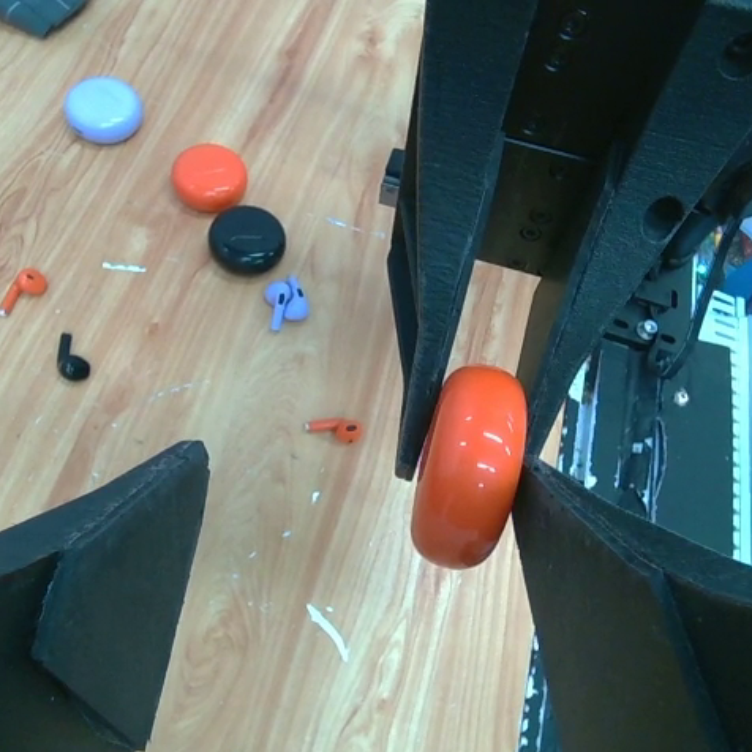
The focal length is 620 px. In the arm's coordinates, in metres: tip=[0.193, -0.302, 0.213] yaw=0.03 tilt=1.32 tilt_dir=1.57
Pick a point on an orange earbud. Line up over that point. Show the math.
Orange earbud: at (29, 283)
Going straight down, the gripper lands at: (308, 578)
Error right in the image ≈ -0.175 m
Error up in the image ≈ 0.156 m
Image right, in the arm's axes = (cos(yaw), sin(yaw)) = (cos(0.03), sin(0.03)) = (1.000, 0.030)
Image up, in the arm's axes = (-sin(yaw), cos(yaw)) = (-0.030, 1.000)
Move = error right × image right + error up × image up = -0.175 × (1.000, 0.030) + 0.156 × (-0.030, 1.000) = (-0.180, 0.151) m
New position = tip + move = (0.193, -0.302) + (-0.180, 0.151) = (0.013, -0.151) m
Length of the move = √((-0.180)² + 0.151²) = 0.235 m
Lined up already (within 0.02 m)? 0.235 ≥ 0.02, so no
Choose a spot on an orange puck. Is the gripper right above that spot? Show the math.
Orange puck: at (209, 172)
Going straight down, the gripper lands at: (308, 578)
Error right in the image ≈ -0.082 m
Error up in the image ≈ 0.248 m
Image right, in the arm's axes = (cos(yaw), sin(yaw)) = (cos(0.03), sin(0.03)) = (1.000, 0.030)
Image up, in the arm's axes = (-sin(yaw), cos(yaw)) = (-0.030, 1.000)
Move = error right × image right + error up × image up = -0.082 × (1.000, 0.030) + 0.248 × (-0.030, 1.000) = (-0.089, 0.246) m
New position = tip + move = (0.193, -0.302) + (-0.089, 0.246) = (0.104, -0.056) m
Length of the move = √((-0.089)² + 0.246²) = 0.262 m
Lined up (within 0.02 m)? 0.262 ≥ 0.02, so no
